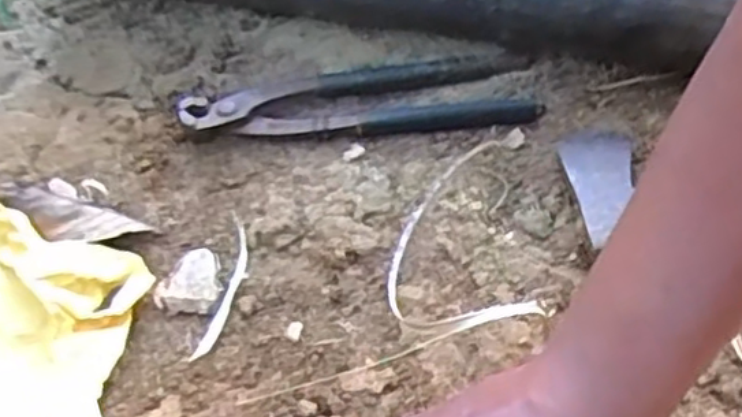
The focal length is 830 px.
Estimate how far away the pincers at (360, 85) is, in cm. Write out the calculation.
Endpoints: (175, 104), (526, 69)
Real size ≈ 22.2 cm
Size in pixels = √((526 − 175)² + (104 − 69)²) = 353 px
Distance = focal length × real size / size in pixels = 830 × 22.2 / 353 = 52.2 cm
